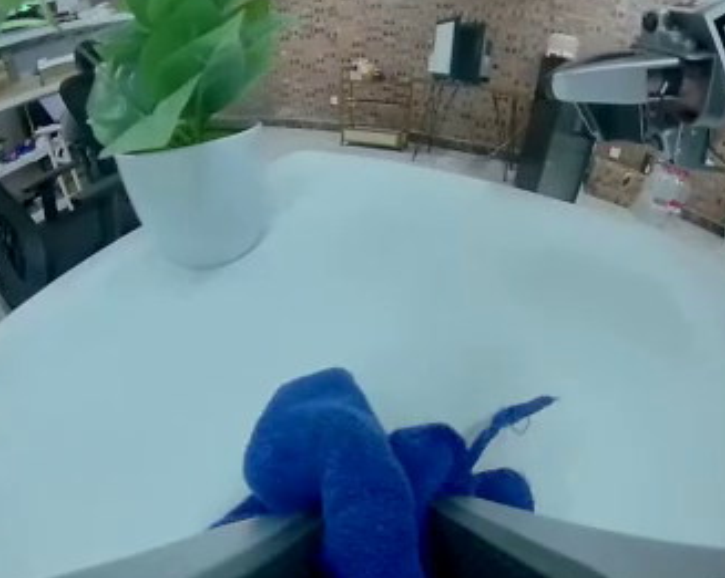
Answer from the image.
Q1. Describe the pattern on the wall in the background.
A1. The wall has a brick pattern with scattered darker bricks.

Q2. The white pot at x=193, y=193: more than 0.09 m from the lens or not?
A2. Yes.

Q3. Can you estimate how far the white pot at x=193, y=193 is from the spot at x=553, y=304? No need to be exact.
A3. 0.2 m.

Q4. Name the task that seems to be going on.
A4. Wiping the table with a cloth.

Q5. depth from camera for the spot at x=553, y=304
No need to be exact.
A5. 0.2 m.

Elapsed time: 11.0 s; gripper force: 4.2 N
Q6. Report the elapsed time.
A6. 11.0 s

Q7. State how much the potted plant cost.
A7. Can't tell from the photo.

